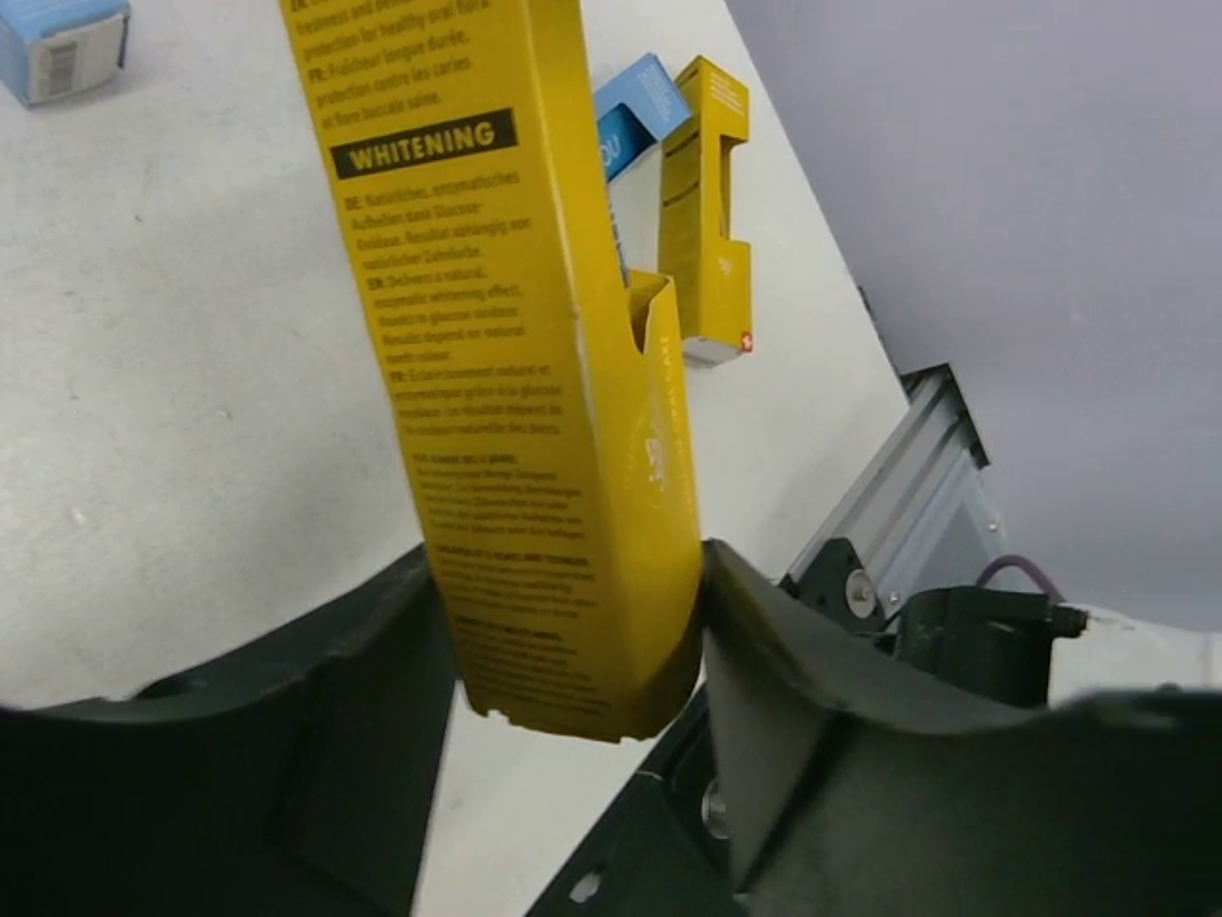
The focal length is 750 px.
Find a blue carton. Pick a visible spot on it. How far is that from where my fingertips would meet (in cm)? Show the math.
Where the fingertips would meet: at (581, 553), depth ≈ 14.9 cm
Blue carton: at (642, 109), depth ≈ 35.7 cm
Ahead = object depth - fingertip depth = 35.7 - 14.9 = 20.8 cm
Right of the fingertips ≈ 2.2 cm
Down from the fingertips ≈ -18.8 cm
Total distance = √(ahead² + right² + down²) = √(20.8² + 2.2² + (-18.8)²) = 28.1 cm
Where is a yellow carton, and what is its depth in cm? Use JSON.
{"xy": [531, 371], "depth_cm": 9.4}
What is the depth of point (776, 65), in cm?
53.2
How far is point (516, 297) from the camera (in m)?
0.09
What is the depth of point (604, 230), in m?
0.09
